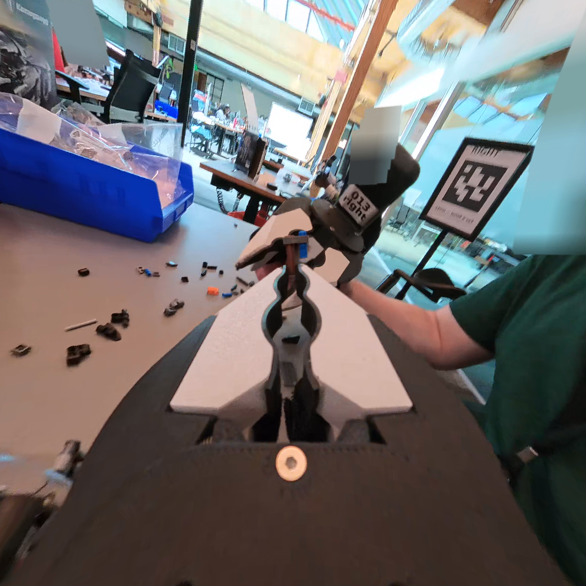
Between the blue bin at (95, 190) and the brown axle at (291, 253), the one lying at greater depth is the blue bin.
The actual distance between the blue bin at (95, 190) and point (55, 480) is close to 36.1 centimeters.
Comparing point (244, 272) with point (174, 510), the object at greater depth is point (244, 272).
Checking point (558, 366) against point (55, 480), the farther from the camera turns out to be point (558, 366).
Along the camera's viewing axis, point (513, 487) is 23.8 centimeters out.
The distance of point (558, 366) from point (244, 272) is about 41.1 centimeters.
